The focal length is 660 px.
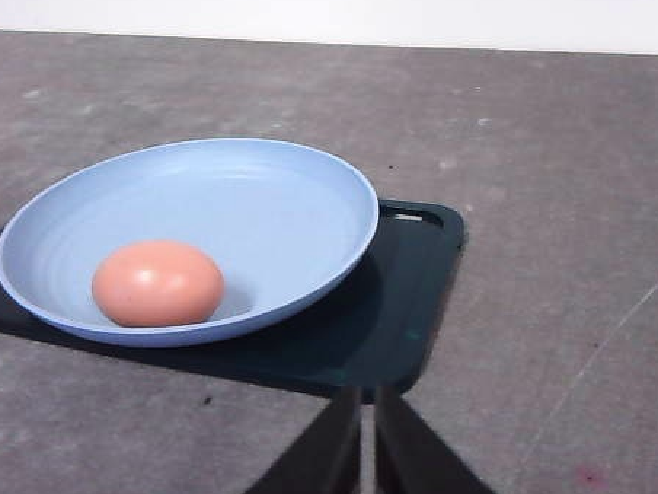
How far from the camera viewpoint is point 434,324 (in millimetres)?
315

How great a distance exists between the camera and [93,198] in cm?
40.8

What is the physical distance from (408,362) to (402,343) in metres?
0.013

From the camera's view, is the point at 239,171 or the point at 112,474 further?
the point at 239,171

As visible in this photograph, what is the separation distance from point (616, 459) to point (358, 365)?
0.365 ft

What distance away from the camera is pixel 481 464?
9.90 inches

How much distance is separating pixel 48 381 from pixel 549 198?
0.304 metres

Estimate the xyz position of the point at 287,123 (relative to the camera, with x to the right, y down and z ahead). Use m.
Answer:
(-0.034, -0.103, 0.549)

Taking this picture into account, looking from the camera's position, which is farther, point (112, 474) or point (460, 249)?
point (460, 249)

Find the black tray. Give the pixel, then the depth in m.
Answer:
(396, 311), 0.326 m

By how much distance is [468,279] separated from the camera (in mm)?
351

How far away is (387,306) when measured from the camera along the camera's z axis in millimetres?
330

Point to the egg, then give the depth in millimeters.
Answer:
[159, 281], 293 millimeters

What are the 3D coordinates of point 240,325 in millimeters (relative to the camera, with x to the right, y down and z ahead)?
(-38, 34, 287)

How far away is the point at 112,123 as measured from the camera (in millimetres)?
569

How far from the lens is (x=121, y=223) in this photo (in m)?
0.400

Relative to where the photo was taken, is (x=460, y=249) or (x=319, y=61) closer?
(x=460, y=249)

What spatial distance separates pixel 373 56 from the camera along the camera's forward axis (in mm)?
688

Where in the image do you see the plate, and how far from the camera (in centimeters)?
(302, 210), 39.9 centimeters

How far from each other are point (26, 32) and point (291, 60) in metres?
0.360
